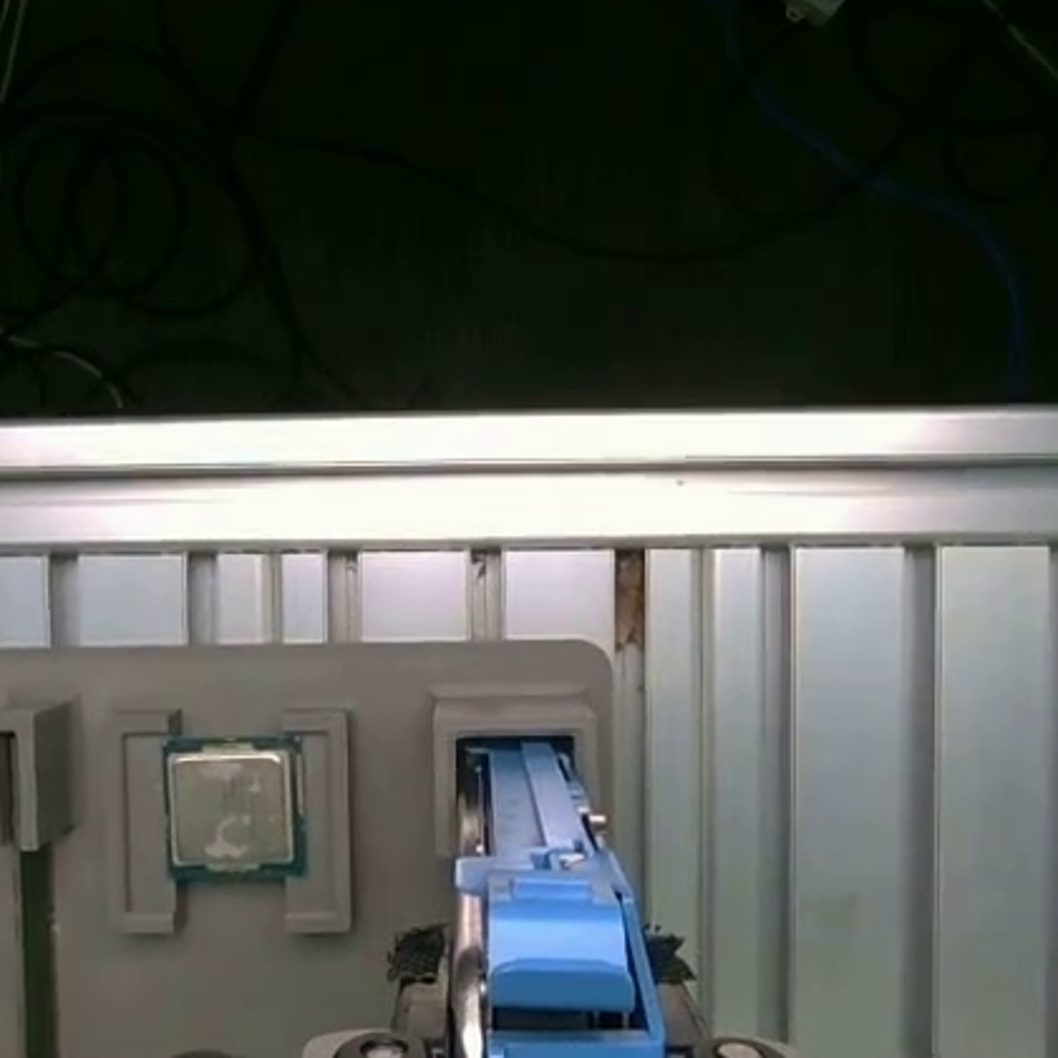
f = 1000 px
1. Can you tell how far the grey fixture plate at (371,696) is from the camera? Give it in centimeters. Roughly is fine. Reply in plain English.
Looking through the camera, the grey fixture plate at (371,696) is about 27 centimeters away.
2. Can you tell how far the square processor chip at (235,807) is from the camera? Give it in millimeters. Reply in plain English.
The camera sees the square processor chip at (235,807) at a depth of 259 millimeters.
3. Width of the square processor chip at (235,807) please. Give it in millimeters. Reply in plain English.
To grasp the square processor chip at (235,807), the gripper must open about 36 millimeters.
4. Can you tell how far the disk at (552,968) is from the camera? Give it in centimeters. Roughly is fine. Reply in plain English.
The disk at (552,968) lies at roughly 12 centimeters from the camera.
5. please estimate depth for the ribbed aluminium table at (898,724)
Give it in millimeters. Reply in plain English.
The ribbed aluminium table at (898,724) sits 274 millimeters from the camera.
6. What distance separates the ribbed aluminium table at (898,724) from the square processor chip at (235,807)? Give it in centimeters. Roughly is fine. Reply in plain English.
A string stretched from the ribbed aluminium table at (898,724) to the square processor chip at (235,807) would measure 18 centimeters.
